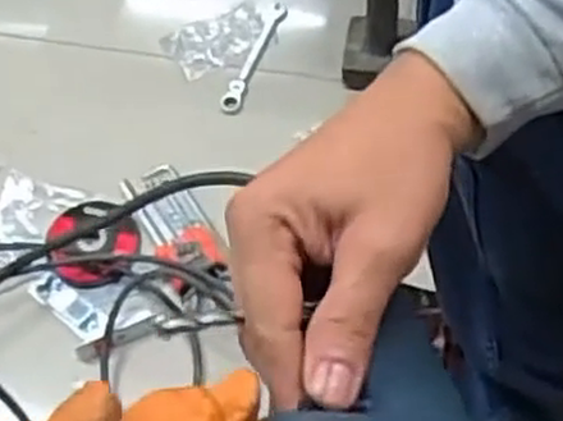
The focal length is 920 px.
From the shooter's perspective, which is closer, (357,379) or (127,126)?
(357,379)

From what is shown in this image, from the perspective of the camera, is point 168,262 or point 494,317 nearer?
point 494,317

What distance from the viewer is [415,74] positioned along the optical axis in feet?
1.163

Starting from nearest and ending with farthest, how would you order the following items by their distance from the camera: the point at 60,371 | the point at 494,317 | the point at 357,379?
1. the point at 357,379
2. the point at 494,317
3. the point at 60,371

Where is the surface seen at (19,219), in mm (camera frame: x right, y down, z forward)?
(-255, 8, 911)

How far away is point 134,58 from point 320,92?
209 millimetres

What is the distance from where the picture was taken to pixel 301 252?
1.116 ft

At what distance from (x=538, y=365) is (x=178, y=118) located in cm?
47.4

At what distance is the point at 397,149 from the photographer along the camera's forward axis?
1.118ft

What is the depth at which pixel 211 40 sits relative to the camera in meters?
1.027

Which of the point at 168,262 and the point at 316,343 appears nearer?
the point at 316,343

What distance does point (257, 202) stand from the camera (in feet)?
1.102

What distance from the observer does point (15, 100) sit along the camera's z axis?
0.978 m

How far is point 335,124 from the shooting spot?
0.352m

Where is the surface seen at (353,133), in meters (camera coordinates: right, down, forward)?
(0.027, -0.029, 0.347)

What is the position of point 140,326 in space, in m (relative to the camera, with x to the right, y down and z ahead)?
(-0.126, 0.103, 0.836)

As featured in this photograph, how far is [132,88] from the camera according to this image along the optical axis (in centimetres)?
97.6

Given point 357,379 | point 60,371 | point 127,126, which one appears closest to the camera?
point 357,379

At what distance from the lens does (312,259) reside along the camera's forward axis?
34.4cm

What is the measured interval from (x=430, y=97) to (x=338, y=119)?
0.036 metres

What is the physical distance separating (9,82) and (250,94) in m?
0.256

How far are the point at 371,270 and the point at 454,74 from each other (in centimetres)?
8.7

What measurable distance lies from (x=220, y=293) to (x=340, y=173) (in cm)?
52.9
